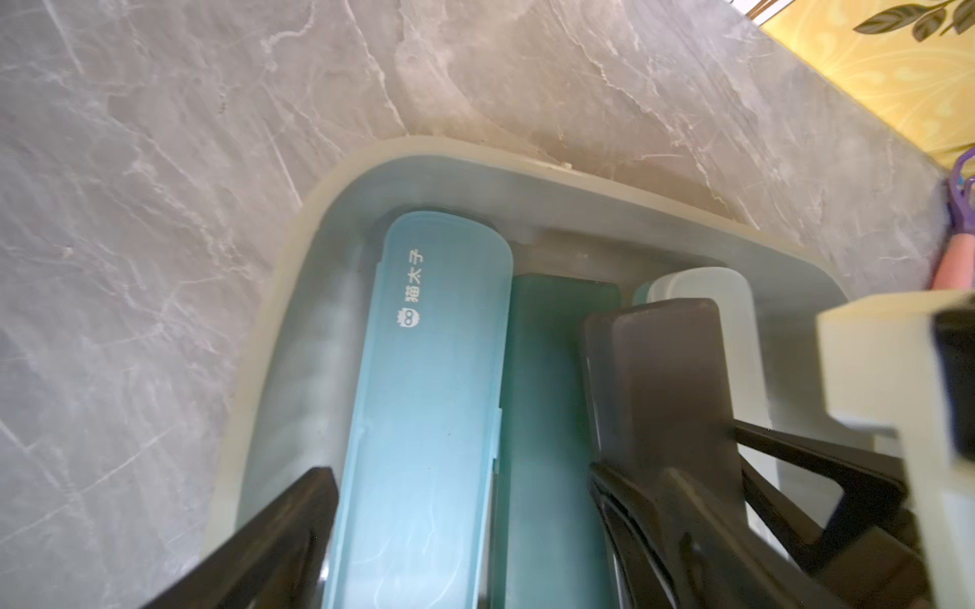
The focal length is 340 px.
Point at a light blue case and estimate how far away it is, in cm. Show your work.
Location: (408, 538)
Edges: (354, 406), (499, 426)
Size in the image = sqrt((499 - 354)^2 + (426 - 406)^2) = 146 px
Real size: about 7.6 cm
Depth = focal length * real size / size in the image = 340 * 7.6 / 146 = 17.7 cm
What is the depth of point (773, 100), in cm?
32.1
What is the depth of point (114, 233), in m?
0.16
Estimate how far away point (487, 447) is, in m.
0.18
